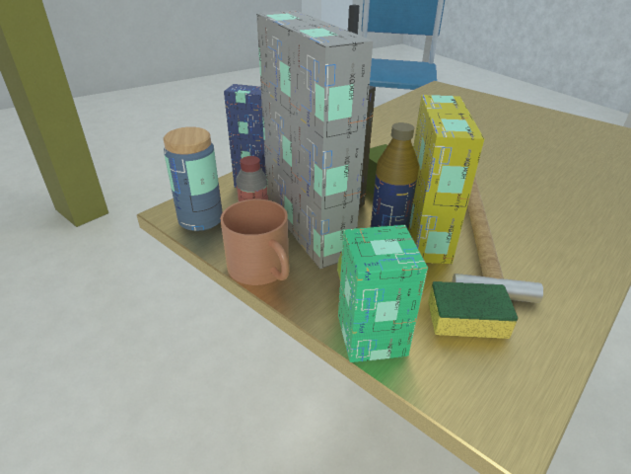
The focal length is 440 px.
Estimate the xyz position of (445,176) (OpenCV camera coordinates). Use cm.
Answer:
(16.5, -7.7, 56.4)

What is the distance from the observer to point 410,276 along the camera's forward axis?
1.430 feet

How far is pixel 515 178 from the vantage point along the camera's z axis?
86.1cm

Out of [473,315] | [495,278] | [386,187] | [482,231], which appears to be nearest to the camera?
[473,315]

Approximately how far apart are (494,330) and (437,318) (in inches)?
2.70

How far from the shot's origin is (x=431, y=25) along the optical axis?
92.46 inches

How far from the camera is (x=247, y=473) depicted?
43.60 inches

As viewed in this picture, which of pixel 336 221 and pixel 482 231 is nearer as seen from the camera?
pixel 336 221

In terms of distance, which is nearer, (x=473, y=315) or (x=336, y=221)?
(x=473, y=315)

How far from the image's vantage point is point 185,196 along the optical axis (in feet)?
2.16

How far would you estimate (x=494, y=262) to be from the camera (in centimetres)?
61.3

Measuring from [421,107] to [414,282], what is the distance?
318 mm

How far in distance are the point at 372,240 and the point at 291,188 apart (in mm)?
221

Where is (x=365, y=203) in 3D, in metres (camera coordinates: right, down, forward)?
(0.088, -0.058, 0.778)

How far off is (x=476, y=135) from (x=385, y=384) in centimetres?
31.2

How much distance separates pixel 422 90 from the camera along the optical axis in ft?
4.19

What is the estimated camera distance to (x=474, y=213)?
71.6cm

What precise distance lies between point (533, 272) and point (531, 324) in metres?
0.11

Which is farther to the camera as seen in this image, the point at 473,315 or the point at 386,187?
the point at 386,187

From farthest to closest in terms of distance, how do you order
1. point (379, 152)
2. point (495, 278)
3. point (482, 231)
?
point (379, 152)
point (482, 231)
point (495, 278)

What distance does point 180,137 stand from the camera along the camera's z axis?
63.4 centimetres

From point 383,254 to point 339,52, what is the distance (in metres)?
0.22

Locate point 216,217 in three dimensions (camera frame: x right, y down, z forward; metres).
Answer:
(-0.157, -0.031, 0.703)
